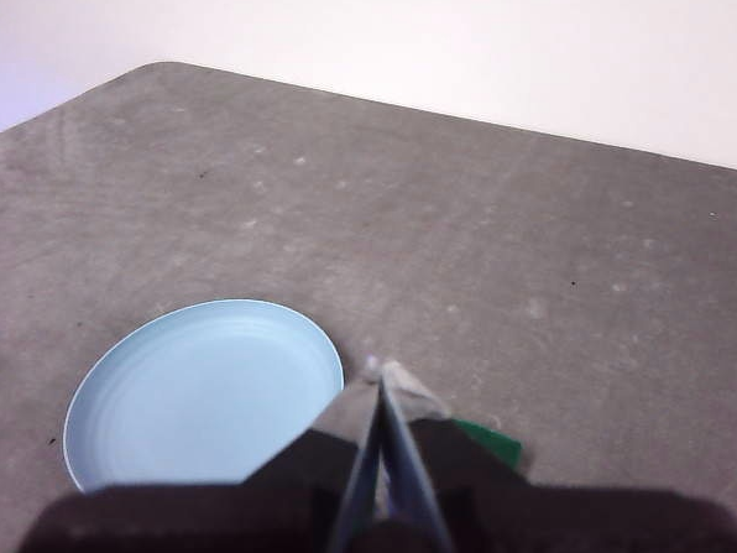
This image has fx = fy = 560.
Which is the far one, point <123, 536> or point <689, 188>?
point <689, 188>
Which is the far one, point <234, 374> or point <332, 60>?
point <332, 60>
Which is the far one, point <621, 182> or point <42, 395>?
point <621, 182>
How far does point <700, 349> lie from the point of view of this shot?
0.465 m
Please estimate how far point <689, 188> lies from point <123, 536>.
0.726 m
